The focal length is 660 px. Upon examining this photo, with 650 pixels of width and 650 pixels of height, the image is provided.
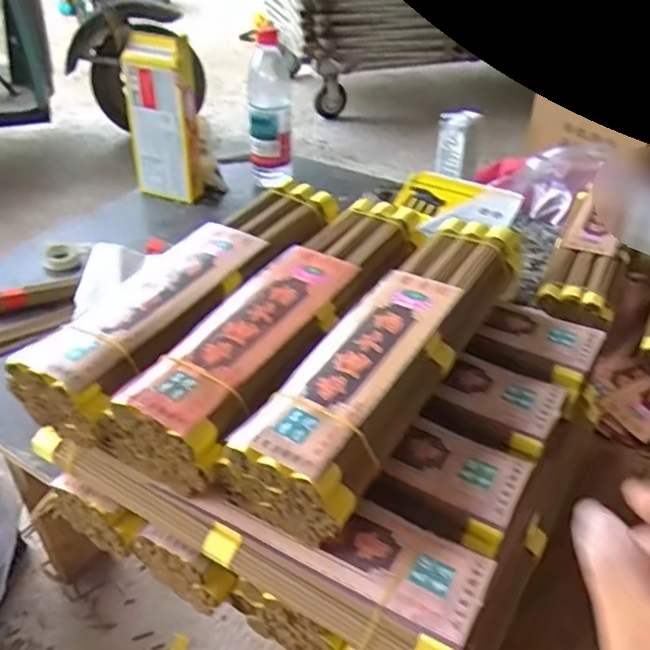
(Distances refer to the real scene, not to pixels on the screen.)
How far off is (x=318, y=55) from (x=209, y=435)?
2077 millimetres

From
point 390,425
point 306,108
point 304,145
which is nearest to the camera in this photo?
point 390,425

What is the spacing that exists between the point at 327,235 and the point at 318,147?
1792 mm

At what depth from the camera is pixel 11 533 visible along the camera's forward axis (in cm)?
82.1

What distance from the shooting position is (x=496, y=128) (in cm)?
231.2

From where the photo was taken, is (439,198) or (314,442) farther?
(439,198)

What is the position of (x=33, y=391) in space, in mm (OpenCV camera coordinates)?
(-189, 43, 425)

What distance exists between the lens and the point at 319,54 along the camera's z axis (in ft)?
7.285

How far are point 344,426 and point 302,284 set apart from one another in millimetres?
147

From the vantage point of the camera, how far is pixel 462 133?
2.869 ft

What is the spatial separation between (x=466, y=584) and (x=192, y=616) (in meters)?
0.664

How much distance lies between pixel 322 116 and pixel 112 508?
2.265m

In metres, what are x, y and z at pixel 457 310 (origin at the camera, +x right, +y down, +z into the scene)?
(0.096, -0.010, 0.478)

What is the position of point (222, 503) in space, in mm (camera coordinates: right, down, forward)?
(-63, 110, 404)

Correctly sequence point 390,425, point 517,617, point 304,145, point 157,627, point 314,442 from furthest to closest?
point 304,145
point 157,627
point 517,617
point 390,425
point 314,442

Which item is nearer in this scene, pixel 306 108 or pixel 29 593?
pixel 29 593

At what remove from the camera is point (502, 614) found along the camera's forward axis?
435mm

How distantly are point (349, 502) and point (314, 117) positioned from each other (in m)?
2.372

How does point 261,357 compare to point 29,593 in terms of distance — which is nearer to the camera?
point 261,357

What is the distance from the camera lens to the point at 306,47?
2195 millimetres

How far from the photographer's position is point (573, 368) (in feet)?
1.676

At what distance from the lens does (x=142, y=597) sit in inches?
37.05

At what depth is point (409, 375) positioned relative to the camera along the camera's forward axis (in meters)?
0.427
